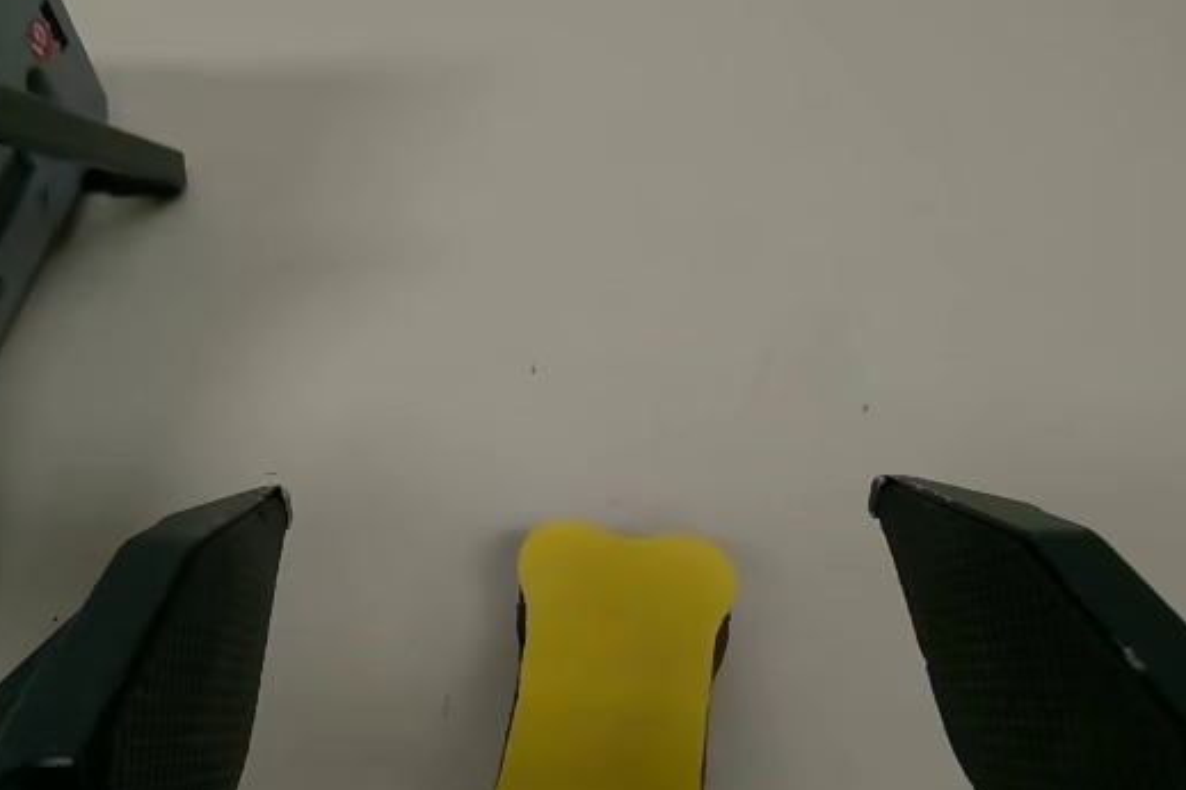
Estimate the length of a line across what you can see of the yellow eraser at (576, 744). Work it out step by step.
Actual size ≈ 3.3 cm
Edge pixels: (506, 736), (706, 759)
Size in pixels = √((706 - 506)² + (759 - 736)²) = 201 px
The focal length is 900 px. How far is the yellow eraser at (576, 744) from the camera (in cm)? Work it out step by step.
Depth = focal length × actual size / size in pixels = 900 × 3.3 / 201 = 14.8 cm
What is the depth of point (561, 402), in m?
0.199
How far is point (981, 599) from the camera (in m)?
0.081
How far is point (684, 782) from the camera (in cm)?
14.2
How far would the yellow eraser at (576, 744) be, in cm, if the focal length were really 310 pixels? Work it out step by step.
Depth = focal length × actual size / size in pixels = 310 × 3.3 / 201 = 5.1 cm
